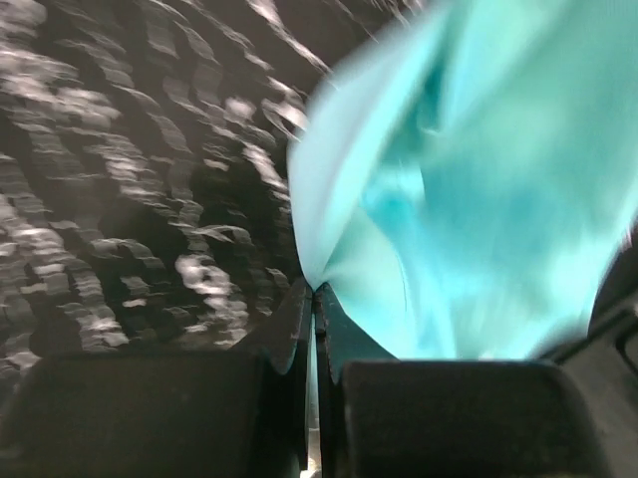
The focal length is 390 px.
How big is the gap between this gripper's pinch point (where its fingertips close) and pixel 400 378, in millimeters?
117

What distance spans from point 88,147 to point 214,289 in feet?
0.56

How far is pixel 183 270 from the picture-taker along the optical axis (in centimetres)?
32.4

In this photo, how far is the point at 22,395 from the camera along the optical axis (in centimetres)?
3.3

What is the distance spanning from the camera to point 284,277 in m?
0.32

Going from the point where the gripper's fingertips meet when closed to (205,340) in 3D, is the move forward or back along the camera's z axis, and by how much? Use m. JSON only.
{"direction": "forward", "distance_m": 0.167}

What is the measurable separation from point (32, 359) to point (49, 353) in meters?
0.01

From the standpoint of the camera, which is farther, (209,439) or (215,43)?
(215,43)

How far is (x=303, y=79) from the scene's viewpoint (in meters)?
0.34

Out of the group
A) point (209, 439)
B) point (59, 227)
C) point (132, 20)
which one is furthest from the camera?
point (132, 20)

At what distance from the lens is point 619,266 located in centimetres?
31.9

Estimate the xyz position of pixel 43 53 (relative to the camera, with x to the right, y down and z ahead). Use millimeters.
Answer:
(-256, -175, 355)

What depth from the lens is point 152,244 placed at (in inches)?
12.91

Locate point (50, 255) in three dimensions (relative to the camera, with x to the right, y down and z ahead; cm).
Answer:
(-23.1, 1.1, 33.0)

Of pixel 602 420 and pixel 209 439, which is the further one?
pixel 602 420

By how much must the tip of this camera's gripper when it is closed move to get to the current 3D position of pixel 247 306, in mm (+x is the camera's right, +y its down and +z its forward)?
(-58, 33, 169)

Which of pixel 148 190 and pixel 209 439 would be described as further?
pixel 148 190

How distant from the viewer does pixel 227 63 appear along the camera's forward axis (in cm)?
34.7

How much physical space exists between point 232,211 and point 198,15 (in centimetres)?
18.9

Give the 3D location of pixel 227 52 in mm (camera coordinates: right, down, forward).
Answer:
(-84, -172, 348)

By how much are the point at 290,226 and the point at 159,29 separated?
0.22m

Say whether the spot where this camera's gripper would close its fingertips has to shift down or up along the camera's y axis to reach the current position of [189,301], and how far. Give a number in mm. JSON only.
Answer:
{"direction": "down", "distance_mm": 29}

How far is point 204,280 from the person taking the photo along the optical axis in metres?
0.32

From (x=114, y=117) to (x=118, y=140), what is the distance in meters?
0.02

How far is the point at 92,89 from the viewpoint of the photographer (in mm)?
348

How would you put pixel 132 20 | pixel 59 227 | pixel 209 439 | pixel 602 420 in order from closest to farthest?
pixel 209 439 → pixel 602 420 → pixel 59 227 → pixel 132 20

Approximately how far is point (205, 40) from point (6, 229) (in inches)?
9.53
